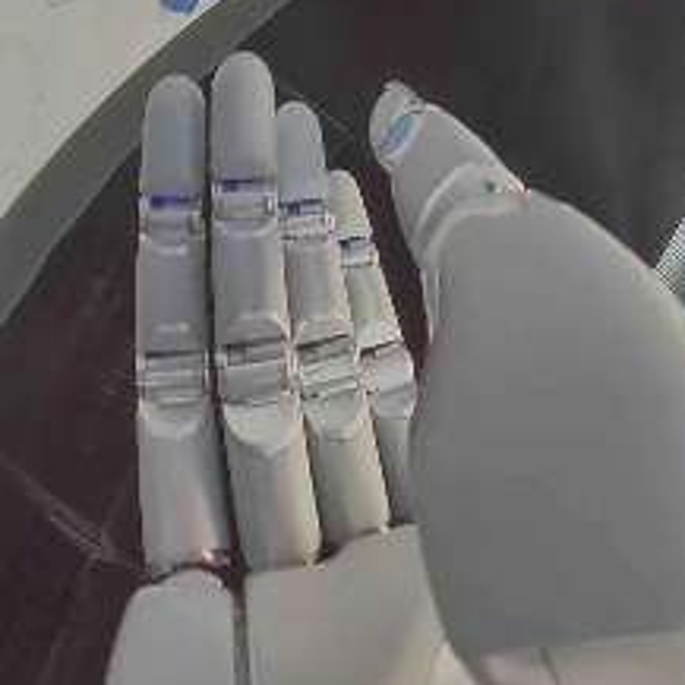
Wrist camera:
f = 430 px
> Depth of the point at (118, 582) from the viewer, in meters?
0.614
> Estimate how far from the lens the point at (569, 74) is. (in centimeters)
83.4
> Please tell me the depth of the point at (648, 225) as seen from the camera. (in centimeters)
97.5
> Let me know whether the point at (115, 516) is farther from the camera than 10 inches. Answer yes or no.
Yes.
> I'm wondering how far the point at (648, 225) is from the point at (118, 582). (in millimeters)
1398
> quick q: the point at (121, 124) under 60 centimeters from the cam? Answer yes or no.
Yes.
